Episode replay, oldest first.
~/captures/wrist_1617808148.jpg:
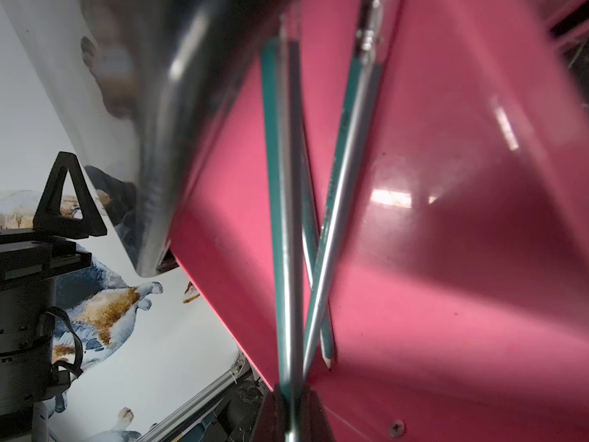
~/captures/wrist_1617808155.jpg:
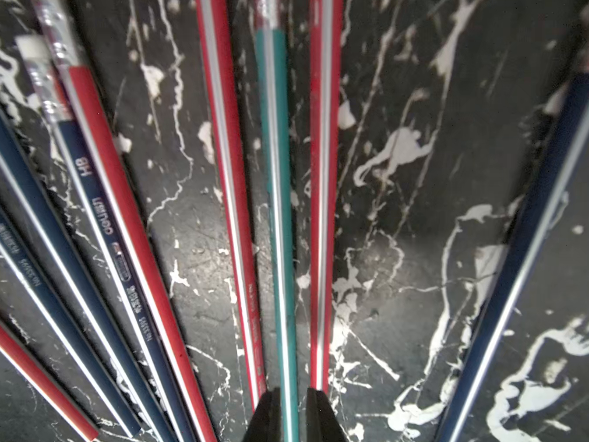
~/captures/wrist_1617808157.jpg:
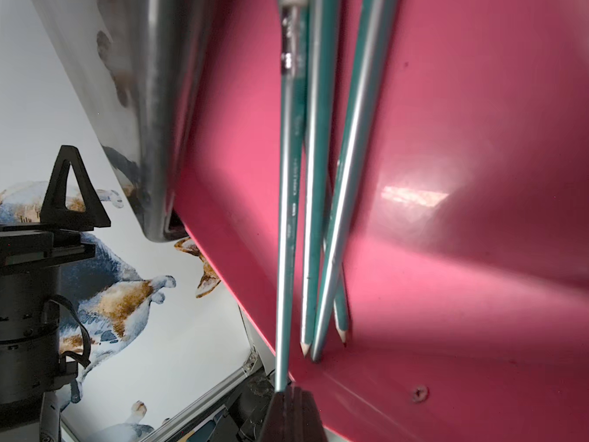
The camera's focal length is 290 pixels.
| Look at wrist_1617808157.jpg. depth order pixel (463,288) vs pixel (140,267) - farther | pixel (140,267) |
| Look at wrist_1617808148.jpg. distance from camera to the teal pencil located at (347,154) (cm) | 8 |
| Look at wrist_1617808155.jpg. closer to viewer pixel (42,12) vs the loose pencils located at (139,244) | pixel (42,12) |
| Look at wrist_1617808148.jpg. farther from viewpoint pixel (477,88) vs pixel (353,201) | pixel (353,201) |
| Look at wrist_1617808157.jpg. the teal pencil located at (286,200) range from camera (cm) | 9 |
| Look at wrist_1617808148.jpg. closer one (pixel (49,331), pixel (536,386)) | pixel (536,386) |
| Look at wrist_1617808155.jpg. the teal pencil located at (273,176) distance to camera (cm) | 9 |
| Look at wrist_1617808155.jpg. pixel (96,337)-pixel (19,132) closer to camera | pixel (19,132) |
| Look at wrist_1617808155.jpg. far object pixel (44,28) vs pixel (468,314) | pixel (468,314) |
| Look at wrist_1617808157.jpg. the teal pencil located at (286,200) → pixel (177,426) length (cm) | 80 |
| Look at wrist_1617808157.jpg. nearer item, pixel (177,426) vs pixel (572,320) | pixel (572,320) |
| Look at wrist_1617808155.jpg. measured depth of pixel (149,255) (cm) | 10 |
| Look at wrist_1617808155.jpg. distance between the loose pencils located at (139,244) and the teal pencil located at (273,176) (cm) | 5 |
